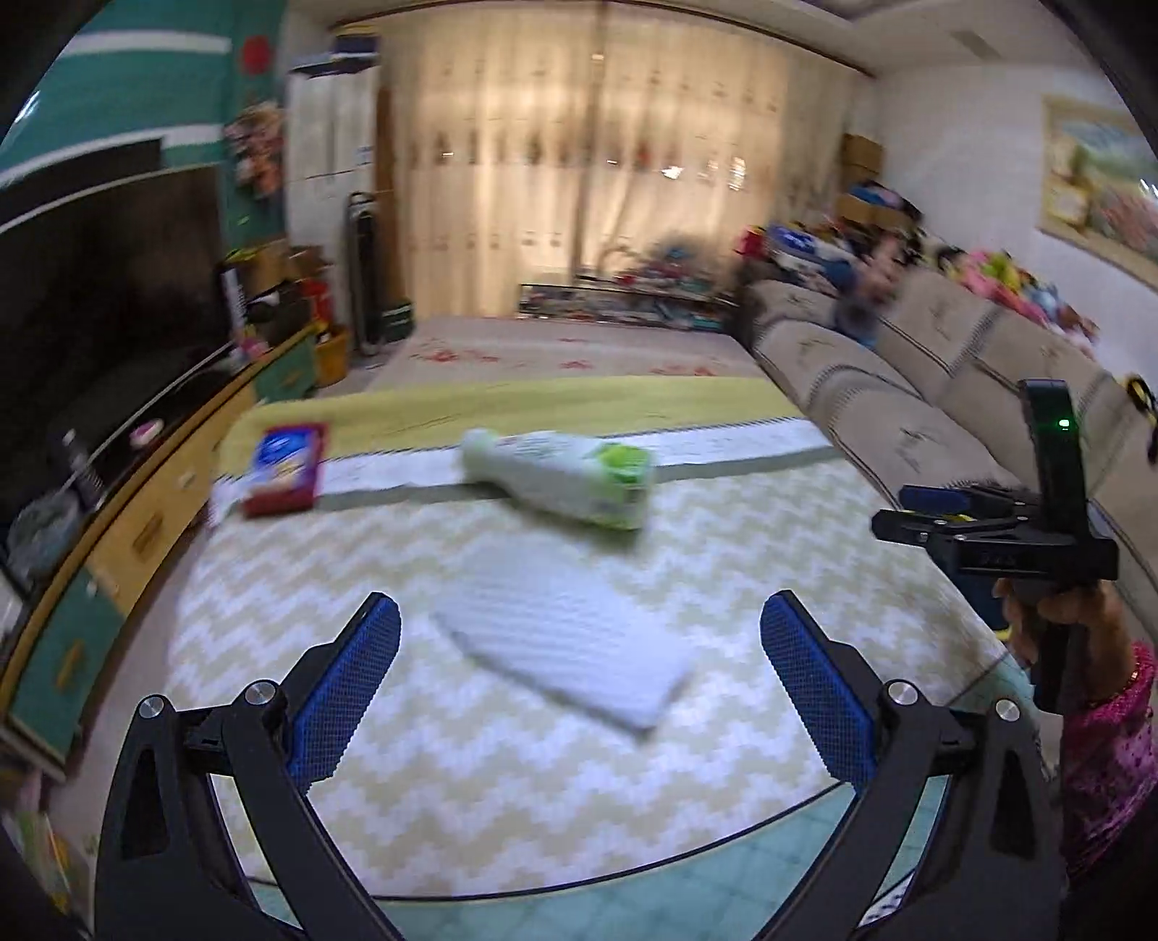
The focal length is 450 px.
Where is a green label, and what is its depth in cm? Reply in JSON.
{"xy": [625, 463], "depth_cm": 30.9}
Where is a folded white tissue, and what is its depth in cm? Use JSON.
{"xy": [572, 663], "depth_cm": 24.3}
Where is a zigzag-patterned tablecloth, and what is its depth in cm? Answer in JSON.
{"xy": [449, 782], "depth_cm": 17.8}
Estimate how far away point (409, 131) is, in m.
2.015
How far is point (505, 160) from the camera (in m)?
2.244
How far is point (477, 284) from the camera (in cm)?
269.4
